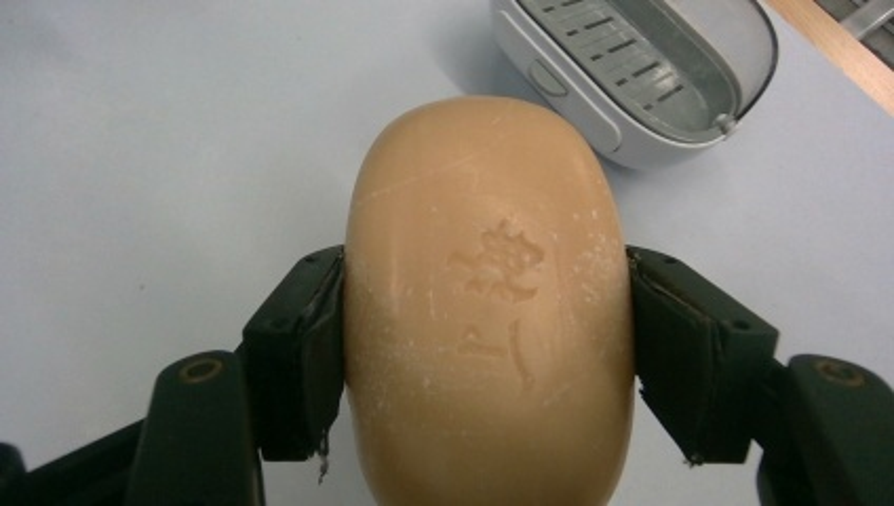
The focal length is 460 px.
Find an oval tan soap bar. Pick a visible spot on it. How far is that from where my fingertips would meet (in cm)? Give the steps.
Where the fingertips would meet: at (482, 279), depth: about 11.2 cm
Oval tan soap bar: at (488, 332), depth: about 6.9 cm
Forward = object depth - fingertip depth = 6.9 - 11.2 = -4.3 cm
Right of the fingertips: about -0.3 cm
Down from the fingertips: about 0.5 cm
Straight-line distance = sqrt(forward^2 + right^2 + down^2) = sqrt((-4.3)^2 + (-0.3)^2 + 0.5^2) = 4.3 cm
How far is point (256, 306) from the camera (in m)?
0.195
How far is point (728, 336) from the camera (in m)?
0.064
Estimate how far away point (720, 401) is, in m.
0.067
